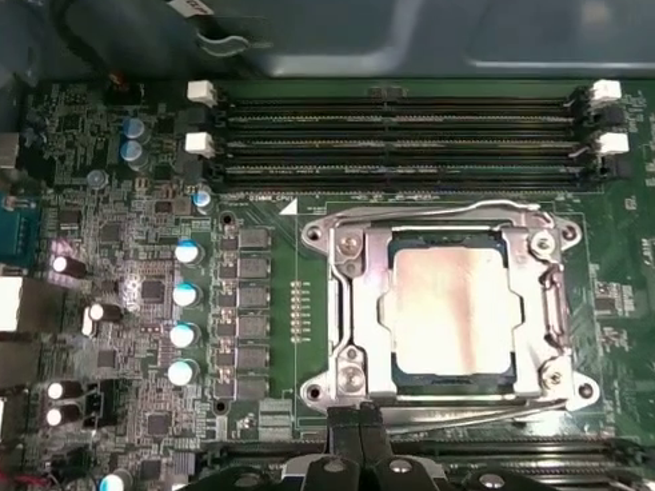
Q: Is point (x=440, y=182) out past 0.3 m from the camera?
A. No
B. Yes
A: A.
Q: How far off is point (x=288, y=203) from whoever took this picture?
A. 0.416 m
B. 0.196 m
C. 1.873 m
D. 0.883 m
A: B.
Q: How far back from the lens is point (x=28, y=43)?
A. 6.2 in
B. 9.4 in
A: A.
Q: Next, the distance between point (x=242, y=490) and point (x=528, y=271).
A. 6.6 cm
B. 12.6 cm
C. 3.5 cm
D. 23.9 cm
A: B.
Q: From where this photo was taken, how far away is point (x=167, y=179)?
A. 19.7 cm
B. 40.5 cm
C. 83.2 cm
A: A.
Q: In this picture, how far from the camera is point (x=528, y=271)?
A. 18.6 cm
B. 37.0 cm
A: A.
